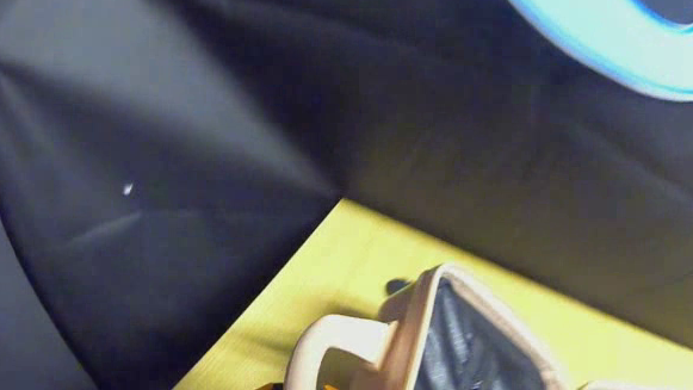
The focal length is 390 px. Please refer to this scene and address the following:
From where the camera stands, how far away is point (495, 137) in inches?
14.40

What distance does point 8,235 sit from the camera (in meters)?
0.33

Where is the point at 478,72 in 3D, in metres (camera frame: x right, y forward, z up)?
(0.122, 0.323, 0.127)

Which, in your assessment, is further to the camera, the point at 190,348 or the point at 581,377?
the point at 190,348

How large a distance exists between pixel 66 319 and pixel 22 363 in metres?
0.11

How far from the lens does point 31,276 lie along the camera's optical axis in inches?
14.14

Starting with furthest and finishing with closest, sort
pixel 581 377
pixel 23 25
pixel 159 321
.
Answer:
pixel 159 321 > pixel 581 377 > pixel 23 25

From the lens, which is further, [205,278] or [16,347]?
[205,278]

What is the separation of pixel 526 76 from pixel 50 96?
48.8cm

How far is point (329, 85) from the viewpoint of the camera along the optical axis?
0.40 meters

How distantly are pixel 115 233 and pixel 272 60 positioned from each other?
327 millimetres

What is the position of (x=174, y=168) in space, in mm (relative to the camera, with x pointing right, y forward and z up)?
(-219, 462, 41)

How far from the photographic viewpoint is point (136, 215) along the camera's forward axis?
471 millimetres

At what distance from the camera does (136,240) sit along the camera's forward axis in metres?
0.48

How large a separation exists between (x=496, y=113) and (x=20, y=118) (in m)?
0.51

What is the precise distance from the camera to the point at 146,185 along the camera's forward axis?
1.502 feet

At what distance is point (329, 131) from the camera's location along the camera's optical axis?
45.4 centimetres

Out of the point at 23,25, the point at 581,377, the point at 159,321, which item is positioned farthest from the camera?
the point at 159,321

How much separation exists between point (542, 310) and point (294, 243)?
15.33 inches

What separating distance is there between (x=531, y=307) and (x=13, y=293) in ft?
2.25

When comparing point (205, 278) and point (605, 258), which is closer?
point (605, 258)

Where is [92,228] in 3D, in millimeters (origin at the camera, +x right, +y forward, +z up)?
(-330, 425, -46)

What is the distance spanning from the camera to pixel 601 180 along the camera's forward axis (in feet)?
1.11
